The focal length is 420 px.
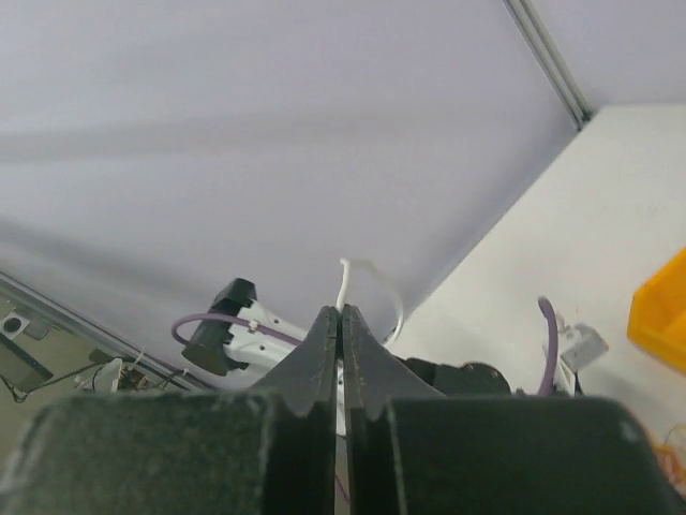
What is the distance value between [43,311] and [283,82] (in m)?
0.59

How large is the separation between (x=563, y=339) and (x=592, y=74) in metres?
0.70

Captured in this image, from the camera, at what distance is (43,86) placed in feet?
2.14

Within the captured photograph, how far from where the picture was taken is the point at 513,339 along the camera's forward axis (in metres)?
0.68

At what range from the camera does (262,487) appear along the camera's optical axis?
0.104ft

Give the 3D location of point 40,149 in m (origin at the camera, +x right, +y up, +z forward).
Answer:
(-0.498, 0.186, 0.677)

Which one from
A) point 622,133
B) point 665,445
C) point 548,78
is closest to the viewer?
point 665,445

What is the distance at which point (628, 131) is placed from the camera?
800 millimetres

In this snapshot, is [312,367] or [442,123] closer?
[312,367]

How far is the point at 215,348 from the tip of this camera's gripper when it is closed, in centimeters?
37.7

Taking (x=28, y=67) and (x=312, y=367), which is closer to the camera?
(x=312, y=367)

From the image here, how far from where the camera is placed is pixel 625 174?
73.9cm

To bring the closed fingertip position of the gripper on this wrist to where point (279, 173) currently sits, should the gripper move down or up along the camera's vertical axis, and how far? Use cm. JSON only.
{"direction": "up", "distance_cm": 19.1}

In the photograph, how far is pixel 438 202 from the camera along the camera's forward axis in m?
0.93

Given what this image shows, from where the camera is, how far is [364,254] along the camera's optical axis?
0.92 meters

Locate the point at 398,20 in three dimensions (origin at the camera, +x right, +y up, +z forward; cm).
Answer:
(10.1, 45.4, 77.9)

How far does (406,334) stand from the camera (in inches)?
34.66

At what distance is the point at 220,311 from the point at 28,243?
0.47 metres

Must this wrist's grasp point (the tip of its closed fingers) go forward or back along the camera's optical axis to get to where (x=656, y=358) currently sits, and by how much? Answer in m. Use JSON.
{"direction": "forward", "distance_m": 0.368}

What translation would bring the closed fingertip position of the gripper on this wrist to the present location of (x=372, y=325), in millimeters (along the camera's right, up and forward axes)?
(67, -128, 833)

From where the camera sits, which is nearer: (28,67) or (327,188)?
(28,67)

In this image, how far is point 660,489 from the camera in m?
0.03

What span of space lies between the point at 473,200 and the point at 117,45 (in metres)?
0.75

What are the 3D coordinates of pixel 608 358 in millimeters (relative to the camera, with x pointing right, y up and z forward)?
(356, -129, 559)

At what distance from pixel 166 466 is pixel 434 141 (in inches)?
36.10

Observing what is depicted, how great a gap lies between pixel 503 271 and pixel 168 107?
0.67 meters

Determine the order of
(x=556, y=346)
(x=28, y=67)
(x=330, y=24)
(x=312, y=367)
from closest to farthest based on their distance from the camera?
1. (x=312, y=367)
2. (x=556, y=346)
3. (x=28, y=67)
4. (x=330, y=24)
